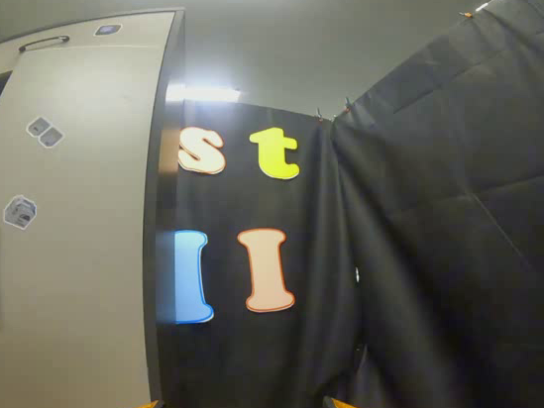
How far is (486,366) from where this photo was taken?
1.691 ft

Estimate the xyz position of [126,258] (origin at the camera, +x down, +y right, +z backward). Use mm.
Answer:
(71, -178, -351)

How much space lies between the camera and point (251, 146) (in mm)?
1173

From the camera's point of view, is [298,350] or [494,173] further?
[298,350]

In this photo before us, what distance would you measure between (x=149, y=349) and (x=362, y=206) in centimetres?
90.6

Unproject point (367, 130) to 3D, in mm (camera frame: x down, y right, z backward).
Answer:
(-318, 346, -1099)

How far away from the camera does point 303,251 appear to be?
1075 mm

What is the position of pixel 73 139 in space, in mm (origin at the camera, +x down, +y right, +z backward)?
(-111, -248, -346)

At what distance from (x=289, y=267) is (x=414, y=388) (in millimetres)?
596

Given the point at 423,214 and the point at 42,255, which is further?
the point at 423,214

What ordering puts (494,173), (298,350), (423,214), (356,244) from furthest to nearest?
(356,244)
(298,350)
(423,214)
(494,173)

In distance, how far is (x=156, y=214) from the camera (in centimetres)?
38.6

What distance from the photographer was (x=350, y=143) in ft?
3.927

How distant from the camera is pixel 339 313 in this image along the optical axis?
0.989 meters

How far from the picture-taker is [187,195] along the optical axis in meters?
0.974

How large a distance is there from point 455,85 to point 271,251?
823 mm

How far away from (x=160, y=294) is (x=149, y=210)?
13.3cm

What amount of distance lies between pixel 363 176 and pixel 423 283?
48.2cm

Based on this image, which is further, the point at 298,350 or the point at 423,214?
the point at 298,350

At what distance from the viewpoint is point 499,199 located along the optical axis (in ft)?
1.880

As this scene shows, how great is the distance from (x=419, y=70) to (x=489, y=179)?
1.551 ft

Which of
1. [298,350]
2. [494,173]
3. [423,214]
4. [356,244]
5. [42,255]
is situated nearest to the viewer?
[42,255]

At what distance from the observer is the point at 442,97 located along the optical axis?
0.756 m
